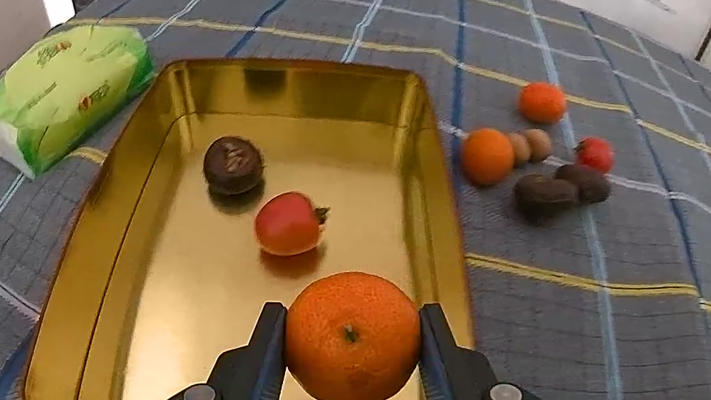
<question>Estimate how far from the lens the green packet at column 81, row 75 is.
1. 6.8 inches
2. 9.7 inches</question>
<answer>2</answer>
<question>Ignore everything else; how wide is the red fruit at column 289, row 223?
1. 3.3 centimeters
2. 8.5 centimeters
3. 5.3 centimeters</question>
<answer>1</answer>
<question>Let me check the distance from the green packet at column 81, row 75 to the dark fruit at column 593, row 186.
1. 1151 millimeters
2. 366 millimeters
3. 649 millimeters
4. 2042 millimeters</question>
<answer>2</answer>
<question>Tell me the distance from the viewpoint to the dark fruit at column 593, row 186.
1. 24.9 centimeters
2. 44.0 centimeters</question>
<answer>1</answer>
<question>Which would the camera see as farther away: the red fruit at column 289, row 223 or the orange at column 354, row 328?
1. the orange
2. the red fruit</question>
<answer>2</answer>
